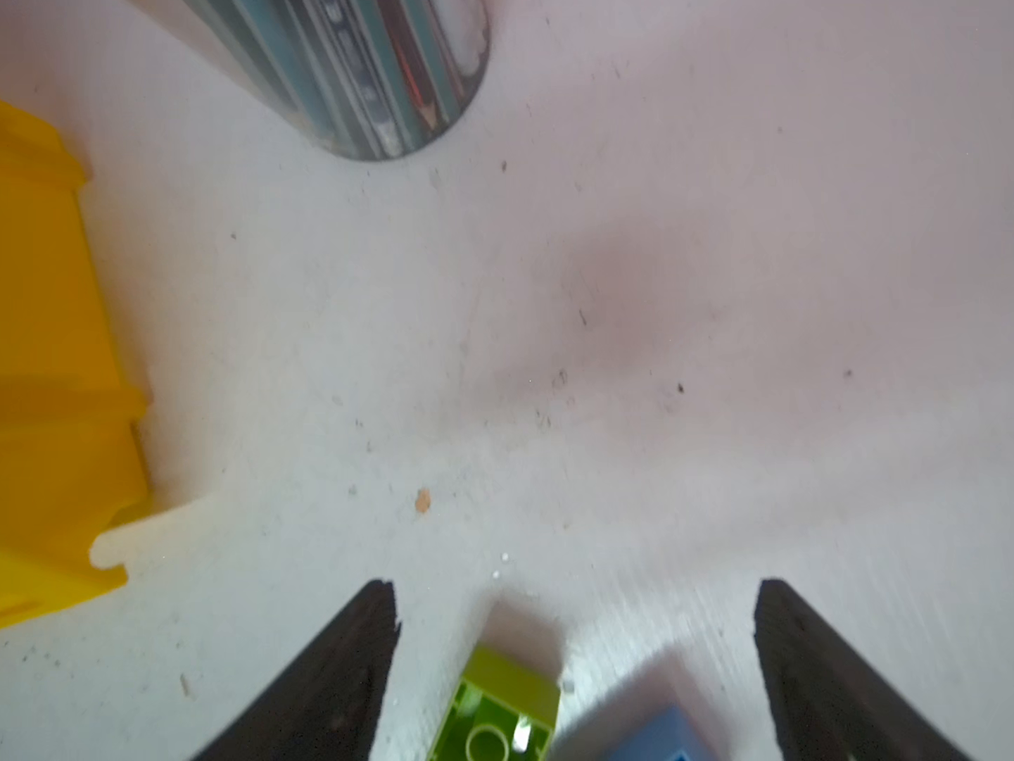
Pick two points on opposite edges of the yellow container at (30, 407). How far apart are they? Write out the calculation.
Real span ≈ 16.3 cm
Edges: (33, 117), (33, 616)
Span in the image = 616 − 117 = 499 px
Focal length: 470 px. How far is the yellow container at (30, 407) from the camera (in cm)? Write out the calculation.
Distance = focal length × real span ÷ span in the image = 470 × 16.3 ÷ 499 = 15.4 cm
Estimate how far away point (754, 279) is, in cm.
16.3
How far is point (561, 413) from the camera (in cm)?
16.6
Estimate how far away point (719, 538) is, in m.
0.159
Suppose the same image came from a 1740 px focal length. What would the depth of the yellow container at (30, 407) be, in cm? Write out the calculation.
Distance = focal length × real span ÷ span in the image = 1740 × 16.3 ÷ 499 = 56.8 cm
